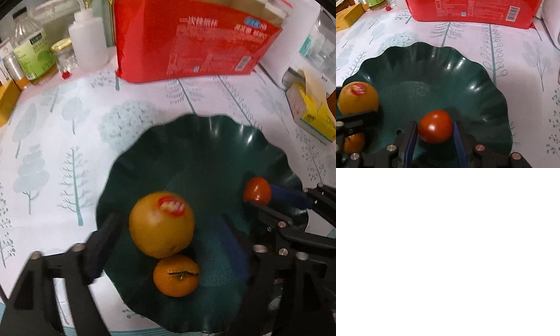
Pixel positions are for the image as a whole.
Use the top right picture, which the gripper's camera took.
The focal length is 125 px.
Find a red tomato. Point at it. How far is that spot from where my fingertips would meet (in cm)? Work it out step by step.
Where the fingertips would meet: at (436, 126), depth ≈ 12.9 cm
Red tomato: at (435, 129), depth ≈ 11.1 cm
Forward = object depth - fingertip depth = 11.1 - 12.9 = -1.8 cm
Right of the fingertips ≈ -0.1 cm
Down from the fingertips ≈ -0.2 cm
Distance = √(forward² + right² + down²) = √((-1.8)² + (-0.1)² + (-0.2)²) = 1.8 cm
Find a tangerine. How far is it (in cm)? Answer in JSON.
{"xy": [354, 142], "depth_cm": 11.6}
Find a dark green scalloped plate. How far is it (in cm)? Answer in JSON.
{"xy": [426, 65], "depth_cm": 16.9}
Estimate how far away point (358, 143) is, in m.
0.120
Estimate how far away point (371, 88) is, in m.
0.146
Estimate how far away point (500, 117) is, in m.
0.116
